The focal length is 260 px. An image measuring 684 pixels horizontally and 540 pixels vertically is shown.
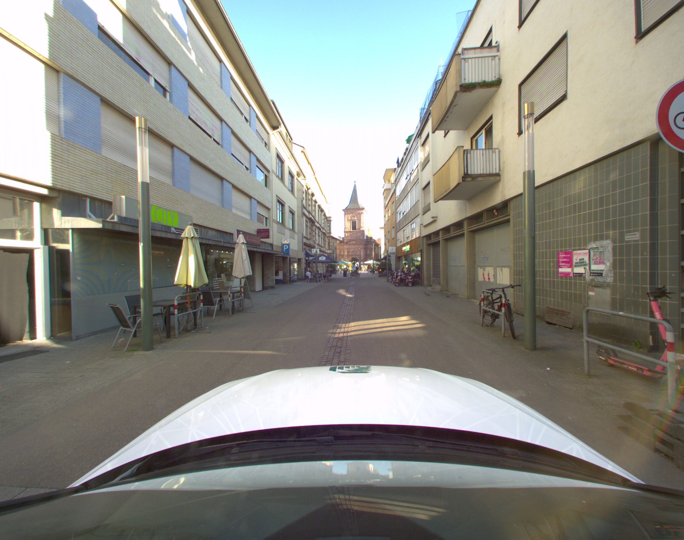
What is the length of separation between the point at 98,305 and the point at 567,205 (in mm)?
11500

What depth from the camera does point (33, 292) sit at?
5.48m

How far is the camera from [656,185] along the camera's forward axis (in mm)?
4397

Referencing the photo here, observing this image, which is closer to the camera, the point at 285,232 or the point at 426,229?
the point at 426,229

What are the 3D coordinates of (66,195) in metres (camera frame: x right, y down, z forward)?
(-6.18, -1.59, 5.64)

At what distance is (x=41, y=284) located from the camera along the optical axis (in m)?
5.48

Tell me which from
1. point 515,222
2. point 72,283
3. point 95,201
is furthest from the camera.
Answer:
point 515,222

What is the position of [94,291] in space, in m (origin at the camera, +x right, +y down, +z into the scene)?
(-5.97, 0.54, 6.06)

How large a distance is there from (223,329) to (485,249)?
10.3m

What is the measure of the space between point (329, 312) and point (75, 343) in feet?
20.3

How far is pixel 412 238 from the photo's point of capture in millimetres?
22991

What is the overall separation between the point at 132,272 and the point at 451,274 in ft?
47.3

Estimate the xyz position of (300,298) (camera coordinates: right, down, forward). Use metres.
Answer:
(-2.32, 1.51, 12.91)

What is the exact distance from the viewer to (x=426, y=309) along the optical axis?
9.10 meters

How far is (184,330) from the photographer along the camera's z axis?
6427 mm

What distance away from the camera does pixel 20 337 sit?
536cm

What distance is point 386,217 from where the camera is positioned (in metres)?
41.2

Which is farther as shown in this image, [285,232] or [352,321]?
[285,232]

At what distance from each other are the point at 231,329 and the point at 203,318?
0.89m

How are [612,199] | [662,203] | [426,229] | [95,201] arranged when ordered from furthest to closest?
[426,229] > [95,201] > [612,199] > [662,203]

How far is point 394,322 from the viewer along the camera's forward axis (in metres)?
7.19

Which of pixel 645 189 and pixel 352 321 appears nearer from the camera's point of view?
pixel 645 189

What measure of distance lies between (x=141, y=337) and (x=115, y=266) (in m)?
2.31
